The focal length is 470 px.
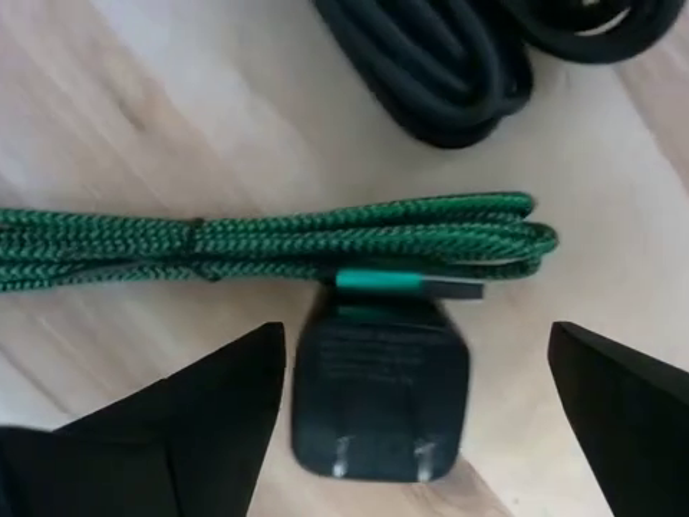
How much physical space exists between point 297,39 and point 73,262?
2.76 inches

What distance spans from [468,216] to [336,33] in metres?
0.05

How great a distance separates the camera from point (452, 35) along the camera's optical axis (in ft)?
0.29

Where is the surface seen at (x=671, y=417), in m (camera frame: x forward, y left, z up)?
(0.066, -0.049, -0.024)

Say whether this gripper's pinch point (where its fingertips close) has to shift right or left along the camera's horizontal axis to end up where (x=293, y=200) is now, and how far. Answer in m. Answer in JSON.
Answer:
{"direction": "left", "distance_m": 0.031}

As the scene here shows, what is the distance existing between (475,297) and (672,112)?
0.231 feet

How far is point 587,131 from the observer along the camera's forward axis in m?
0.11

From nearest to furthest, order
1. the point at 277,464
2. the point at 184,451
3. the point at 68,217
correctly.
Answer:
1. the point at 184,451
2. the point at 68,217
3. the point at 277,464

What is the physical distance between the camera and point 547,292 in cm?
11.8

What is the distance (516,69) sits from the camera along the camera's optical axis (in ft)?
0.31

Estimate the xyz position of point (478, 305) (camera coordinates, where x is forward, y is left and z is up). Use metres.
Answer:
(0.119, -0.035, -0.012)

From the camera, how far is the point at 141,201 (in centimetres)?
11.7

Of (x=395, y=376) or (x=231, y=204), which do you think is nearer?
(x=395, y=376)

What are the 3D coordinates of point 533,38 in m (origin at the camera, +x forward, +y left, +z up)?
(0.091, -0.038, 0.045)

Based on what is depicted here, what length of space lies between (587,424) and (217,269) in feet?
0.27

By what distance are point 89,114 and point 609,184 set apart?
0.416ft

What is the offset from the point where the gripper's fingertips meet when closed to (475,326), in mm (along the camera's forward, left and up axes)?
(12, -16, 2)

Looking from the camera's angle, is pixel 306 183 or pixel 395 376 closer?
pixel 395 376

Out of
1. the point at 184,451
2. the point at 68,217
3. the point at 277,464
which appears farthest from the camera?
the point at 277,464

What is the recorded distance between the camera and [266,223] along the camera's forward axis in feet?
0.32

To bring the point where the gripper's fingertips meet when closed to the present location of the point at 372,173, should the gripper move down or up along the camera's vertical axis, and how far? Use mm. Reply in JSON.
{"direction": "up", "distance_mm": 41}

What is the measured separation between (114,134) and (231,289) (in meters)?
0.05

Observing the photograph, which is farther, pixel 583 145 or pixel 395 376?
pixel 583 145

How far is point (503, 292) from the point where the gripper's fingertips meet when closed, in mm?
27

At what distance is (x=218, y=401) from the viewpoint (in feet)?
0.24

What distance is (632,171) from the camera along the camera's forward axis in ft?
0.36

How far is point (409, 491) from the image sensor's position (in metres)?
0.13
